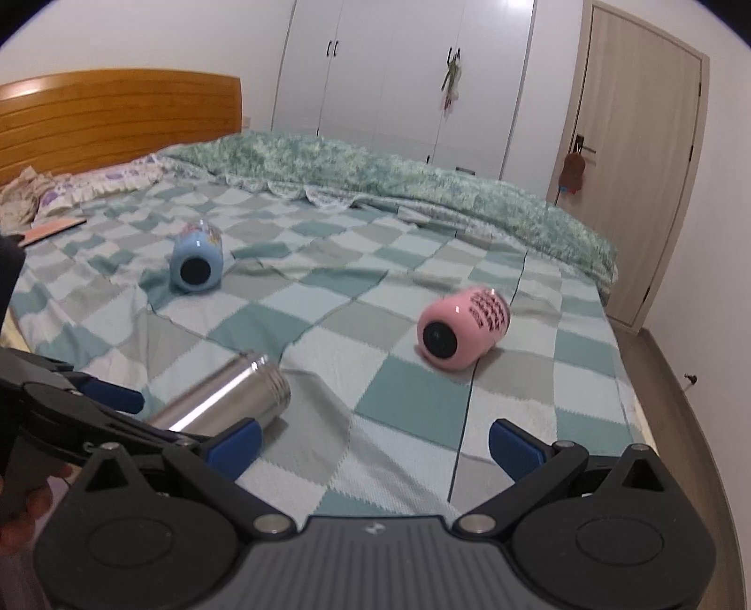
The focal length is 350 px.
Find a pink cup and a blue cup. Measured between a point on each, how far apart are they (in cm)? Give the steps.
Pink cup: pixel (457, 329), depth ≈ 36.8 cm
Blue cup: pixel (196, 261), depth ≈ 43.1 cm
Difference in the image plane ≈ 34.9 cm
Depth difference = 43.1 − 36.8 = 6.3 cm
Straight-line distance = √(difference in the image plane² + depth difference²) = √(34.9² + 6.3²) = 35.5 cm
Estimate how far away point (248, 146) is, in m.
1.201
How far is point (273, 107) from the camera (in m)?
2.153
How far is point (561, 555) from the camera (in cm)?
4.4
